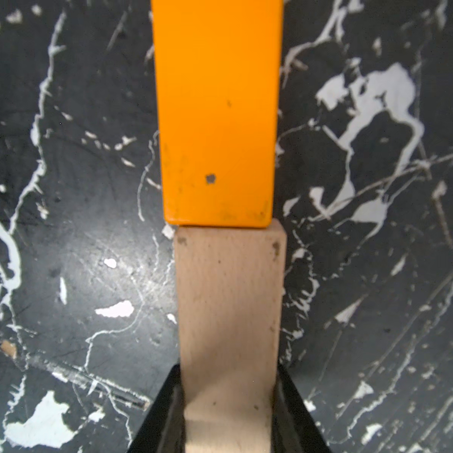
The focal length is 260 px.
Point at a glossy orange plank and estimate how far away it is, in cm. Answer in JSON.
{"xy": [216, 115], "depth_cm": 5.8}
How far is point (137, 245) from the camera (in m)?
0.087
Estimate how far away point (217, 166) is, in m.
0.061
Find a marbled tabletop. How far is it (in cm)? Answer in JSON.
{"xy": [34, 237], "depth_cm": 8.9}
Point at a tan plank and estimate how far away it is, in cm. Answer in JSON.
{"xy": [227, 301], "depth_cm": 6.9}
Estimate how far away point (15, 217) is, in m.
0.088
